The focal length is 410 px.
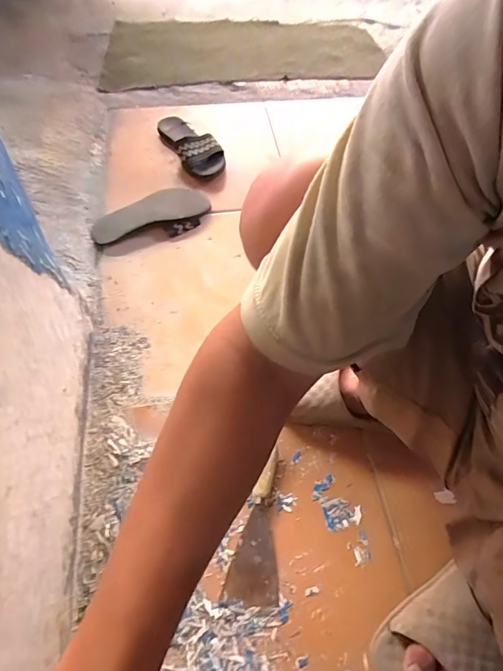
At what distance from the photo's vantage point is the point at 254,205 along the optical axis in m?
0.30

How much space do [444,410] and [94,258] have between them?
2.078ft

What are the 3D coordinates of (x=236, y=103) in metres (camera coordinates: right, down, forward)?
(-0.038, -0.585, 1.025)

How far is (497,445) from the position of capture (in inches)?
12.81

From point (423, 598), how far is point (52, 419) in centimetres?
47.6

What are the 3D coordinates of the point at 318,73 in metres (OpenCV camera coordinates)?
(0.189, -0.741, 1.151)

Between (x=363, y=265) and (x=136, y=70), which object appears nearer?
(x=363, y=265)

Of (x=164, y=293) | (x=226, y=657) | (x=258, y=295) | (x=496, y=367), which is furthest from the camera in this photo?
(x=164, y=293)

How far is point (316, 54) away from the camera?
1.21 meters

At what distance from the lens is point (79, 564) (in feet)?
1.62

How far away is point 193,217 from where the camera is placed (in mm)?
800

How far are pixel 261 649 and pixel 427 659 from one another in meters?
0.18

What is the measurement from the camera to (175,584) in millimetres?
224

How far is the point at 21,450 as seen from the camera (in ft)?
1.27

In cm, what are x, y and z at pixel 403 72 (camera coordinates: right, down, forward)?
(6.5, -11.3, 17.4)

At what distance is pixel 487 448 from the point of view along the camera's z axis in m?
0.35

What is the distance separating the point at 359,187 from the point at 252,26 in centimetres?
159.7

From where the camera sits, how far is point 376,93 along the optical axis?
19.4cm

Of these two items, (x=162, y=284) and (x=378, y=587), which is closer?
(x=378, y=587)

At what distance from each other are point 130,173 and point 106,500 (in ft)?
2.23

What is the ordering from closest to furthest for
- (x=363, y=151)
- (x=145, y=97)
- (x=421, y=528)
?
1. (x=363, y=151)
2. (x=421, y=528)
3. (x=145, y=97)

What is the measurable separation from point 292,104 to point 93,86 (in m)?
0.55

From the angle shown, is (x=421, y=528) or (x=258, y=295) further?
(x=421, y=528)
